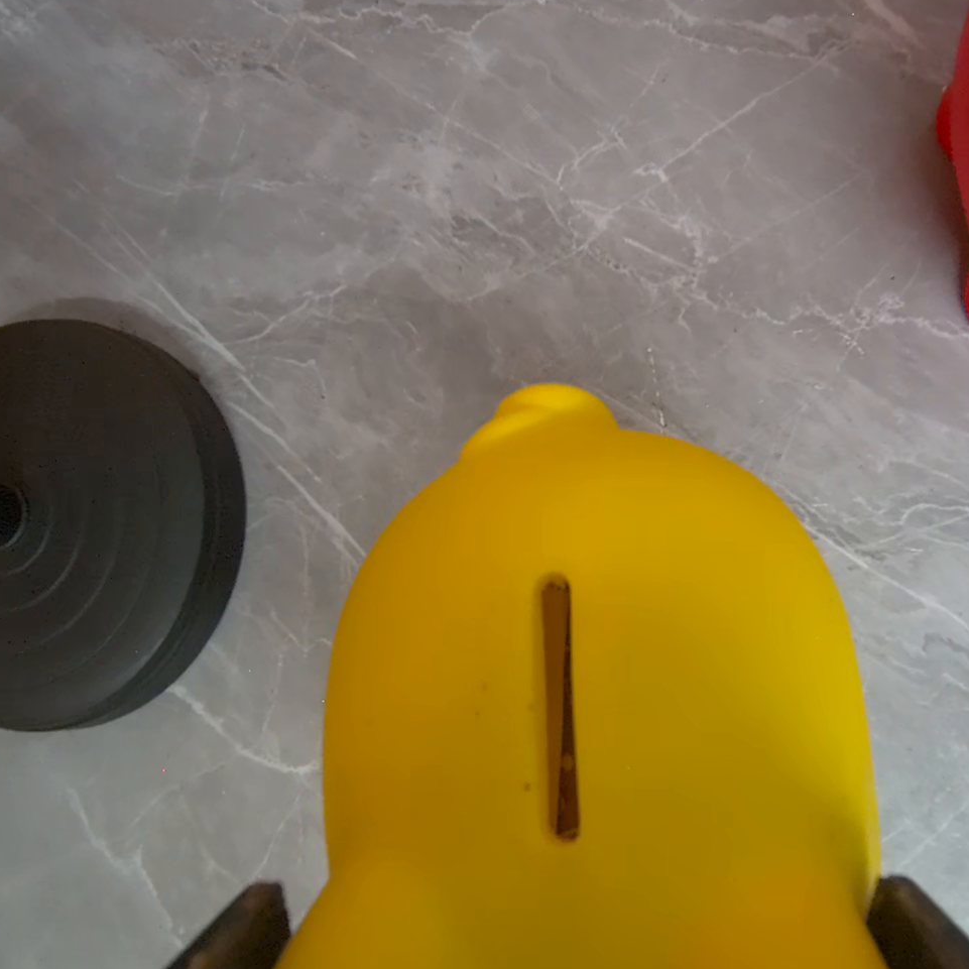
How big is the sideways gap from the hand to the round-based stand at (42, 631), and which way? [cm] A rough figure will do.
15 cm left
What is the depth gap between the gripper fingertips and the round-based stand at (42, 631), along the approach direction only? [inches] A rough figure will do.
4 in
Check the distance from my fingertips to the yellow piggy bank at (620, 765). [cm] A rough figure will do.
3 cm
